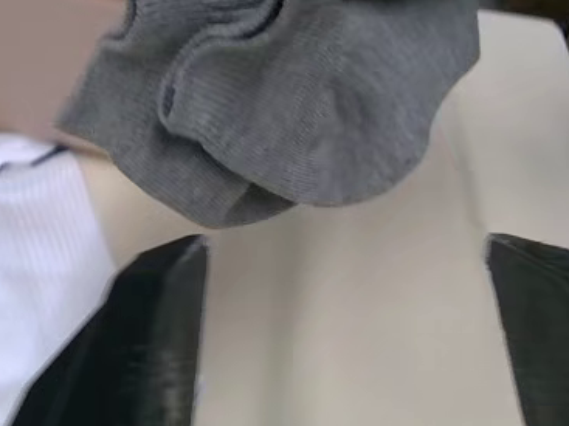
Which of pixel (531, 319) and pixel (196, 217) is at the greater distance from the camera?
A) pixel (531, 319)
B) pixel (196, 217)
B
Which of pixel (253, 357) and pixel (129, 2) is at the greater distance from the camera?
A) pixel (253, 357)
B) pixel (129, 2)
A
Which of pixel (163, 113) and pixel (197, 295) is at the greater distance from the camera?
A) pixel (197, 295)
B) pixel (163, 113)
B
